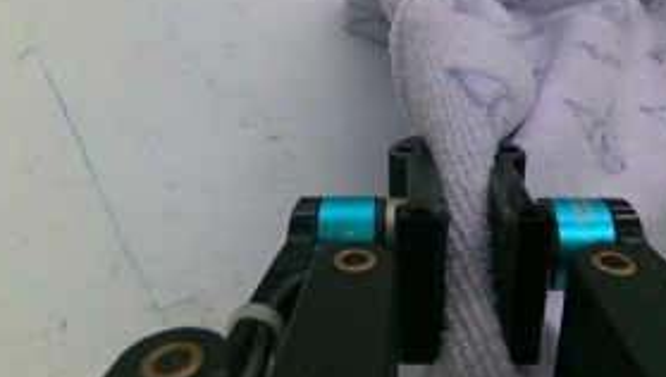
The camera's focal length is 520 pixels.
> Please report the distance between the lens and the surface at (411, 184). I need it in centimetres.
8.9 centimetres.
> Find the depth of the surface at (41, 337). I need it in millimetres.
It's 148 millimetres away.
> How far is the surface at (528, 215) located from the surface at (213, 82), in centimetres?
17.2 centimetres
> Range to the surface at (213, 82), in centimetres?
Maybe 22.3 centimetres.
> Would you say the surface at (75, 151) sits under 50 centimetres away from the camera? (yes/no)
Yes
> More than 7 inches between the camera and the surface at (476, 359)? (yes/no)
No
